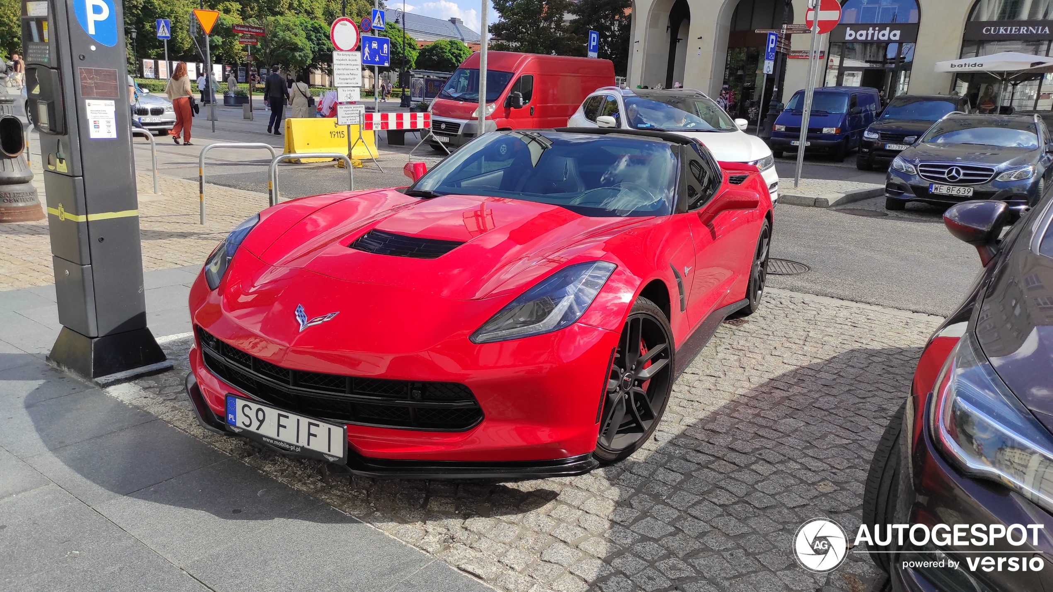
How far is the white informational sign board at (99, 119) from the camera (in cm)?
384.8
